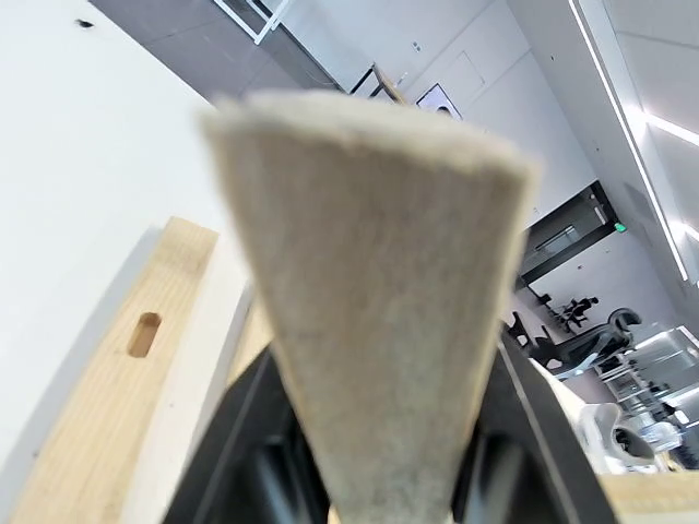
point (541, 380) distance to camera: 6 cm
point (392, 445) z-depth: 6 cm
point (386, 450) distance to camera: 6 cm
point (388, 468) vs point (429, 158) nearer camera: point (429, 158)
camera depth of point (368, 105): 5 cm
